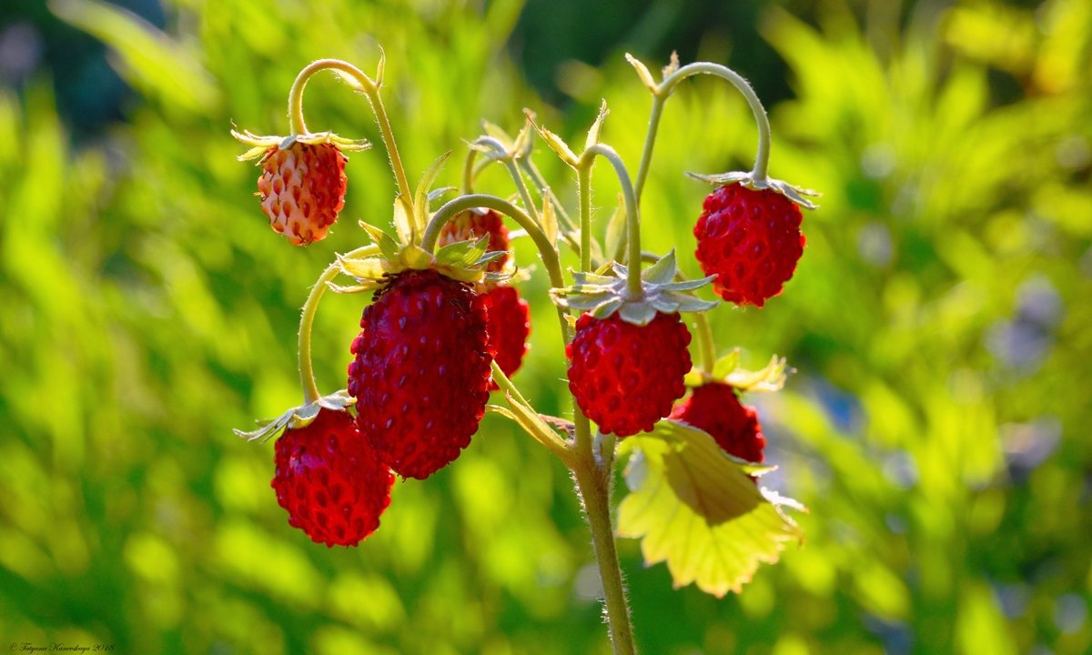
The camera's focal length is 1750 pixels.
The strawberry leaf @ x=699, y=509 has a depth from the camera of 185 mm.
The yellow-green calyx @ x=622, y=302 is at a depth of 152 mm.
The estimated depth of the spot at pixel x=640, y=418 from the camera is 150 mm.
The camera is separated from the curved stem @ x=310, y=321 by 164 mm.
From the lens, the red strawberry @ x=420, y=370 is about 150 mm away.
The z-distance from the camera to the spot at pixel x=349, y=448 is 167 mm.
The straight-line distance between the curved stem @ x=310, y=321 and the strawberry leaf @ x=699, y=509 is 48 mm.
